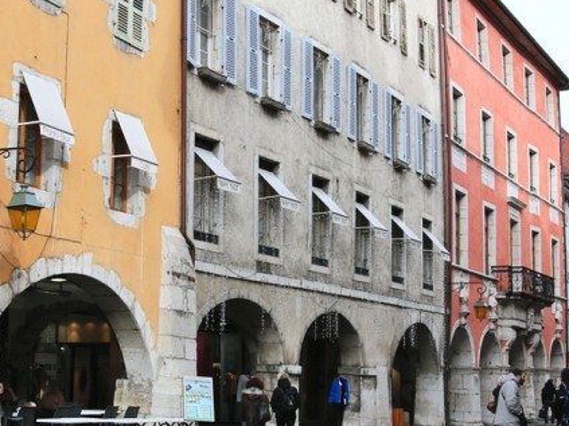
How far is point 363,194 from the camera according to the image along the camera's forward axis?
26.4 meters

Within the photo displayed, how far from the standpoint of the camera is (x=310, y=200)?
936 inches

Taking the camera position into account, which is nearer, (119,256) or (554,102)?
(119,256)

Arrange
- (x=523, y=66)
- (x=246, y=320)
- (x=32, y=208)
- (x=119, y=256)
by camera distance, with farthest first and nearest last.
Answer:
1. (x=523, y=66)
2. (x=246, y=320)
3. (x=119, y=256)
4. (x=32, y=208)

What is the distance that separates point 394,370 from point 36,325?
1454cm

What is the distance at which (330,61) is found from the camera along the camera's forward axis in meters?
25.3

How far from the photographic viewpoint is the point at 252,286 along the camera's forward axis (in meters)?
21.2

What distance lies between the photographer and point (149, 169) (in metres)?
18.0

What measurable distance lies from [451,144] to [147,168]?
636 inches

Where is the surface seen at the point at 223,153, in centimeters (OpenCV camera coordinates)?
(-118, -115, 2083)

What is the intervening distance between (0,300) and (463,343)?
19390mm

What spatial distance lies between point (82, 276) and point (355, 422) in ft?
34.5

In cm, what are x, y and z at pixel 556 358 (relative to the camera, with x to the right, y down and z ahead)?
(1037, 556, 4112)

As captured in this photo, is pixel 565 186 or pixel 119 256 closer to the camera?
pixel 119 256

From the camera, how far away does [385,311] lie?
87.4 feet

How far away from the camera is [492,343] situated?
34.0 metres

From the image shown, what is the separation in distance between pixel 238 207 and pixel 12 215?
7422 mm

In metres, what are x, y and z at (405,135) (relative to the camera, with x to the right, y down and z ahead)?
(3.23, -2.08, 28.90)

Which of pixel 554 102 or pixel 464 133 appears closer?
pixel 464 133

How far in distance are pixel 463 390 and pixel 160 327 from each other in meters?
15.2

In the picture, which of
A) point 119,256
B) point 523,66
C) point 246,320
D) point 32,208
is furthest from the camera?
point 523,66

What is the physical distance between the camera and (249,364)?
26.9m

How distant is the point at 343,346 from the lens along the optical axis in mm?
25554
